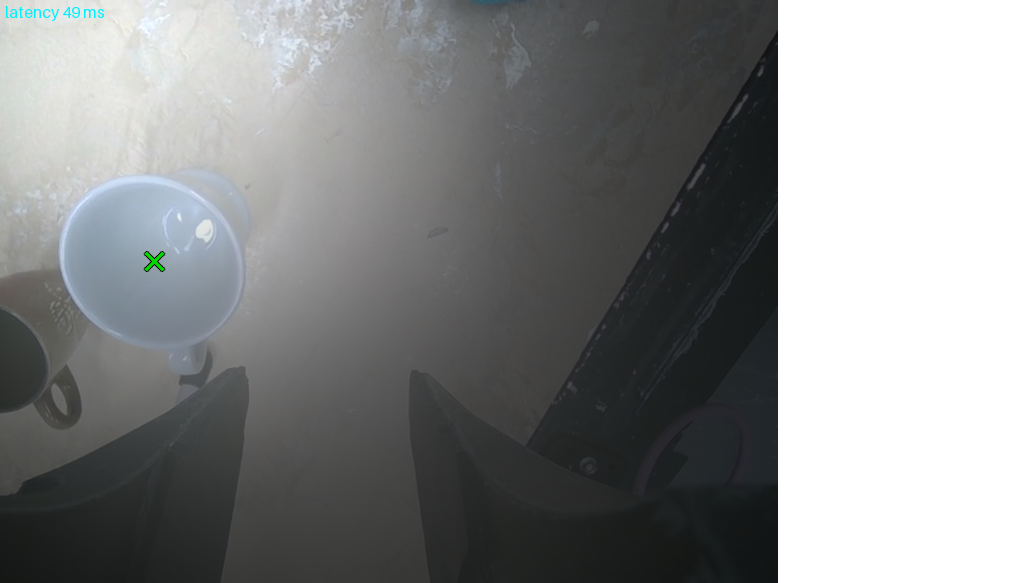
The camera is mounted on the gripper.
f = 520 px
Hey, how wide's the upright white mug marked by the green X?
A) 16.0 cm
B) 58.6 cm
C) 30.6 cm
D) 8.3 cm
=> D) 8.3 cm
